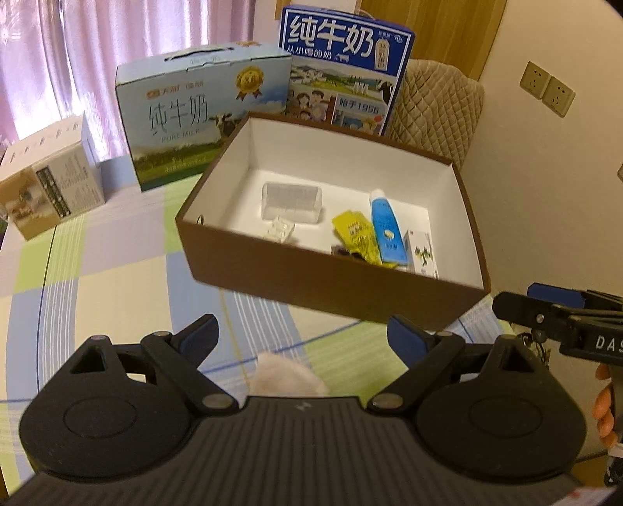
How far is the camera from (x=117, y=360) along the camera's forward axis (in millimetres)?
69

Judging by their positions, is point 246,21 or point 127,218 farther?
point 246,21

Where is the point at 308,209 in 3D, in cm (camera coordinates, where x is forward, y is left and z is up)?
(42.8, -0.8, 5.6)

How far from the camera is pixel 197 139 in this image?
42.7cm

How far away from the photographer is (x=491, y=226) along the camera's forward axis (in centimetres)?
83.3

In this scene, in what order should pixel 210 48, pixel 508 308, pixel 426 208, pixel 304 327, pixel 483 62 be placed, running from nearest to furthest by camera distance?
1. pixel 508 308
2. pixel 304 327
3. pixel 210 48
4. pixel 426 208
5. pixel 483 62

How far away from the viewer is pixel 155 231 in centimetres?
39.7

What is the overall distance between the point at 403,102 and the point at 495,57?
1.386 feet

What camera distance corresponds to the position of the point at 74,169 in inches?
13.01

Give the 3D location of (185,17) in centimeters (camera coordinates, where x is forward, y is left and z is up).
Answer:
(85.7, 50.1, 97.4)

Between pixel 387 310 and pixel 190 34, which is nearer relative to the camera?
pixel 387 310

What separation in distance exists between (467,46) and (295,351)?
86.9 centimetres

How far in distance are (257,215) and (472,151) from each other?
79.9 centimetres

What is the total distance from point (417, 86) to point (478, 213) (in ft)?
1.699

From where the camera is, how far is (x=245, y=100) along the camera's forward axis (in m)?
0.414

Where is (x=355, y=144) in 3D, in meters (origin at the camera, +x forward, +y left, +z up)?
(0.430, -0.080, 0.162)

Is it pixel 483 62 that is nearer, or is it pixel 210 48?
pixel 210 48

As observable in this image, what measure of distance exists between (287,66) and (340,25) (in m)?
0.121

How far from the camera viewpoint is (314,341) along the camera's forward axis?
333mm

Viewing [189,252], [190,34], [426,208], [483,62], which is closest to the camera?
[189,252]

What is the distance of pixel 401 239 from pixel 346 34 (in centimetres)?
35.6

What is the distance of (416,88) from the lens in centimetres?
59.3

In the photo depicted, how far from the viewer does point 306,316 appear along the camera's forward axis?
0.352 meters
